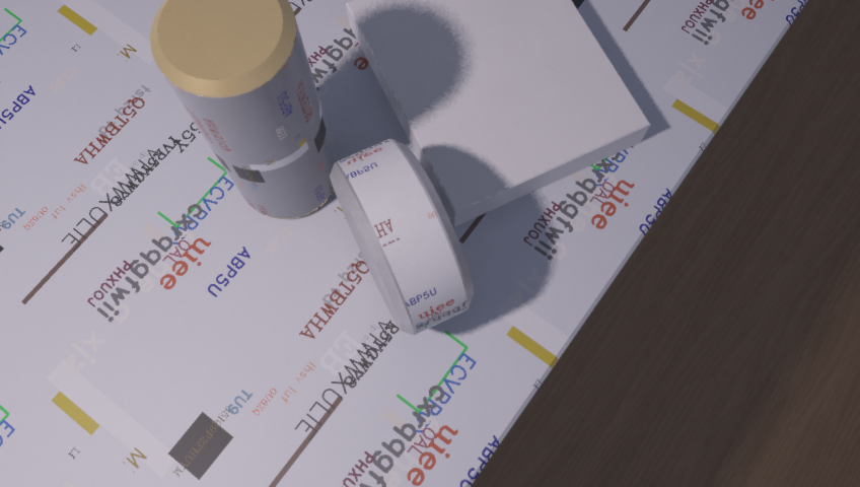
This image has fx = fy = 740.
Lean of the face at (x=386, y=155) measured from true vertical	55 deg
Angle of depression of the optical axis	72 deg
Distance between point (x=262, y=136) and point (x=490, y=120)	5 inches
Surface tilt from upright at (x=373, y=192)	79 deg
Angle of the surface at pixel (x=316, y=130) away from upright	0 deg
